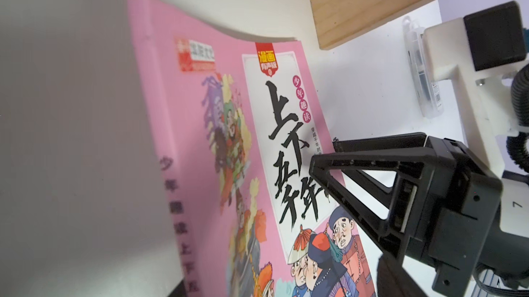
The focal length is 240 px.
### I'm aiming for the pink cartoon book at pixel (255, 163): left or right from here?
left

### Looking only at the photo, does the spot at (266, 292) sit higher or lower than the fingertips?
lower

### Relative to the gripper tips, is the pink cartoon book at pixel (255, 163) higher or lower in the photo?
higher

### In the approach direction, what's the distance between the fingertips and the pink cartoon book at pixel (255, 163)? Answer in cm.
6.4

